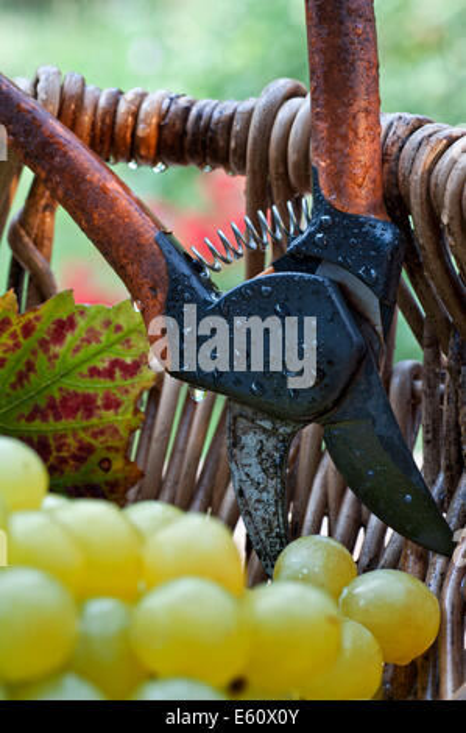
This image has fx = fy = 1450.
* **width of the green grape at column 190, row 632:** 1.9 cm
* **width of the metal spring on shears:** 0.9 cm
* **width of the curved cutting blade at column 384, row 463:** 1.5 cm
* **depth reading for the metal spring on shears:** 33.8 cm
